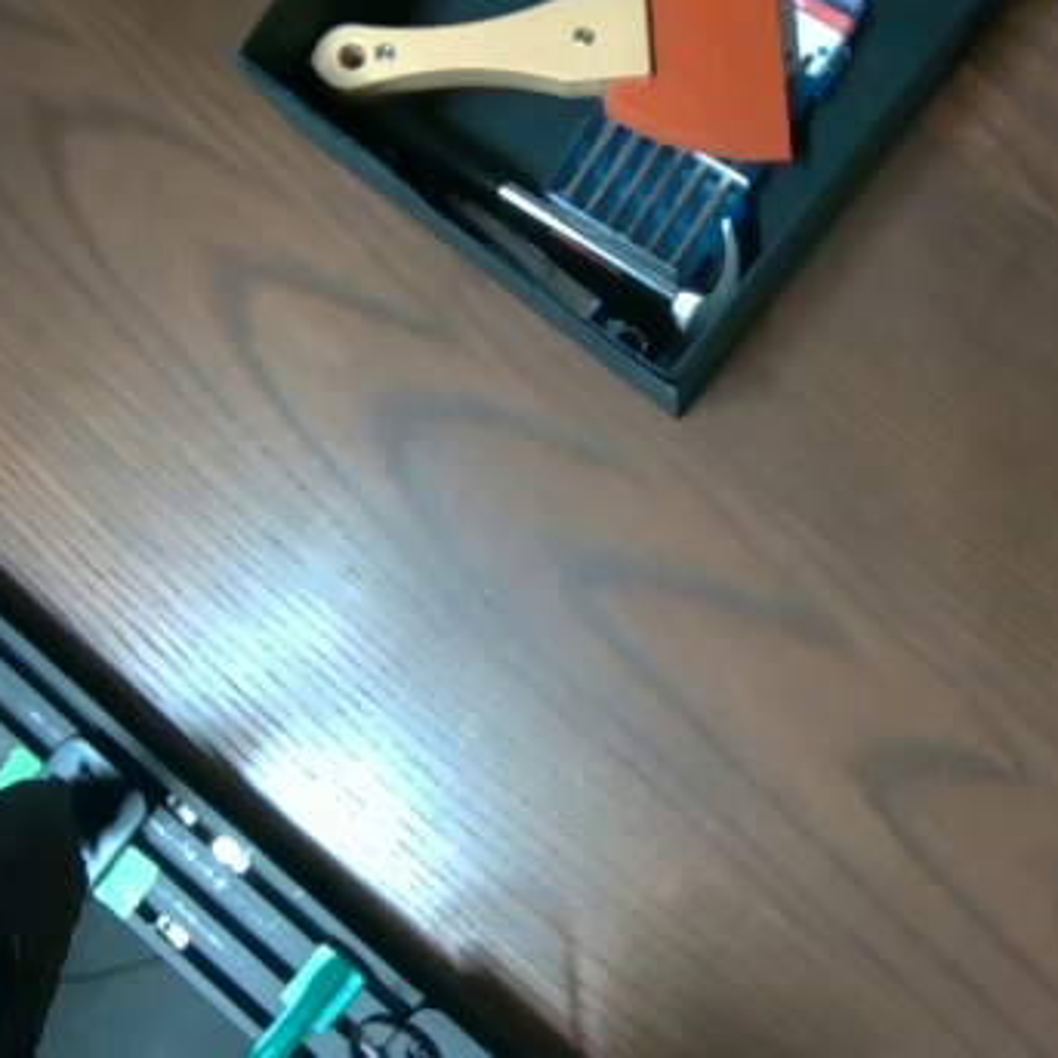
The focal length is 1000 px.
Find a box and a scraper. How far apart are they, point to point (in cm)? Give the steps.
Box: pixel (430, 146), depth ≈ 40.4 cm
Scraper: pixel (664, 41), depth ≈ 37.8 cm
Gap across the image ≈ 9.7 cm
Depth gap = 40.4 − 37.8 = 2.6 cm
Straight-line distance = √(gap across the image² + depth gap²) = √(9.7² + 2.6²) = 10.0 cm
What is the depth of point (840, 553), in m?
0.394
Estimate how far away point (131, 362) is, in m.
0.433
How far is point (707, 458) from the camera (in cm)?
40.2
